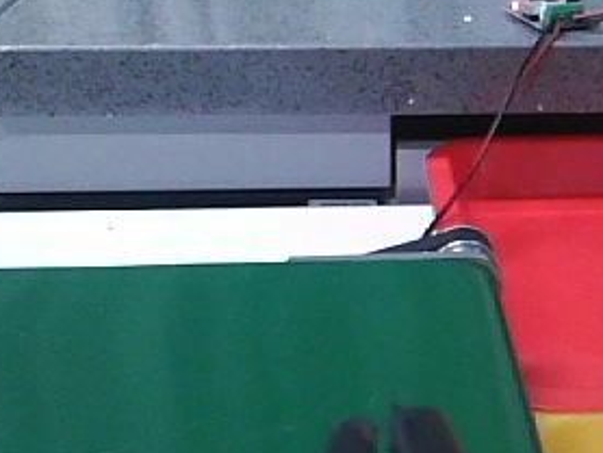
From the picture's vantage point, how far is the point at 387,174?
23.44 inches

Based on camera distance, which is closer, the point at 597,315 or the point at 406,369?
the point at 406,369

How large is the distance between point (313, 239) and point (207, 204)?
0.253 ft

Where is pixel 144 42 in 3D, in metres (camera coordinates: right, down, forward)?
(-0.081, -0.096, 0.561)

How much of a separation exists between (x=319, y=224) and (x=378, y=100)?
0.074m

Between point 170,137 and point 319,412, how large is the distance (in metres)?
0.305

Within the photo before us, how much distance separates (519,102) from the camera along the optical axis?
55.0 centimetres

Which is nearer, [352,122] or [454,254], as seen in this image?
[454,254]

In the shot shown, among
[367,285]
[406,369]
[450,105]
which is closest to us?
[406,369]

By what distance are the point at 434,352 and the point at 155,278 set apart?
109 millimetres

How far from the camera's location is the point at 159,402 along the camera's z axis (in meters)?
0.320

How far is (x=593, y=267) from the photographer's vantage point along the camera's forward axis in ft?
1.676

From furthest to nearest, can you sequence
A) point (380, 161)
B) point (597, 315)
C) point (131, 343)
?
point (380, 161), point (597, 315), point (131, 343)

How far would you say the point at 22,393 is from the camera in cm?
32.7

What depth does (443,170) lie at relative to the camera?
0.561 metres

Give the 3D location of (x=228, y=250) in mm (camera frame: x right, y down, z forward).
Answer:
(-37, 12, 554)

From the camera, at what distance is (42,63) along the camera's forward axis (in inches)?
22.03

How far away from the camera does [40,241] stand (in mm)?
567

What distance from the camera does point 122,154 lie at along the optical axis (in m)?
0.594

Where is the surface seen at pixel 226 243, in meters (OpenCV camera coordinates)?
(-0.039, 0.009, 0.559)

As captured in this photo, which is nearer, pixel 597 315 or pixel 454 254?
pixel 454 254

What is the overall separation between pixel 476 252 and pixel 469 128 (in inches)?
7.58

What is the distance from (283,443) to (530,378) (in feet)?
0.534
